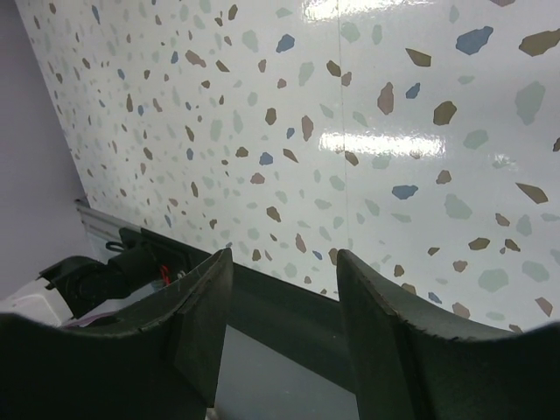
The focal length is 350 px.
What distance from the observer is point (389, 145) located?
244 mm

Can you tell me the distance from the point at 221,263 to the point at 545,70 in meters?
0.19

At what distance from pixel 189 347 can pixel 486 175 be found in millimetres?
204

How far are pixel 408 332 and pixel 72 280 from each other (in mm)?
489

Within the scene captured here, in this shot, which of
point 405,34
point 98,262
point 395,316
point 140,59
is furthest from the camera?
point 98,262

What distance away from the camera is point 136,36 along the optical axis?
0.38 metres

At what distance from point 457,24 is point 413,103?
0.05 metres

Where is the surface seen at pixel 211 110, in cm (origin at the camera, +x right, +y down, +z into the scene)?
(-7.7, -10.6, 34.9)

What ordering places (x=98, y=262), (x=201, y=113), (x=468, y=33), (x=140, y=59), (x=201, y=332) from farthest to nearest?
(x=98, y=262) → (x=140, y=59) → (x=201, y=113) → (x=468, y=33) → (x=201, y=332)

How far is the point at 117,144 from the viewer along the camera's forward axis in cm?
50.9

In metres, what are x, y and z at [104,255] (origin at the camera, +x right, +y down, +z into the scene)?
(-0.390, 0.087, 0.732)

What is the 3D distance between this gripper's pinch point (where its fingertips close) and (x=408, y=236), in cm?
14.7

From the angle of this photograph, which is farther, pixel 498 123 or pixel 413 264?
pixel 413 264

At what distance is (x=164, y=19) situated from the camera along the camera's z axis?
1.122 ft

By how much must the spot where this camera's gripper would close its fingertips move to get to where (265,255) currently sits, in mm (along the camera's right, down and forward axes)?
(-22, 26, 234)

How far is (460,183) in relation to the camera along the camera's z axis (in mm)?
224

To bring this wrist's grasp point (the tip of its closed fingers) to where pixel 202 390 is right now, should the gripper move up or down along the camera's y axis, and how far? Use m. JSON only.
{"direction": "down", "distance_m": 0.032}

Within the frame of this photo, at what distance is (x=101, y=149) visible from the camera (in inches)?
21.69

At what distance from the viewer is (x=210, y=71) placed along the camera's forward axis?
329mm

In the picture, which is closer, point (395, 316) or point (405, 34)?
point (395, 316)

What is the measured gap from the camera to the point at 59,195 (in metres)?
0.69

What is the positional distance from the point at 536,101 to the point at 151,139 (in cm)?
40.4

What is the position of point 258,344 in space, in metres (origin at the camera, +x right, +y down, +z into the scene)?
(-0.038, 0.171, 0.456)

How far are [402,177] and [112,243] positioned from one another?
1.803 feet

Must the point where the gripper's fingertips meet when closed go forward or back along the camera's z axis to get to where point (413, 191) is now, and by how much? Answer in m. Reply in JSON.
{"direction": "forward", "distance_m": 0.097}

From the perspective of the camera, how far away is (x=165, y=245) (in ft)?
1.71
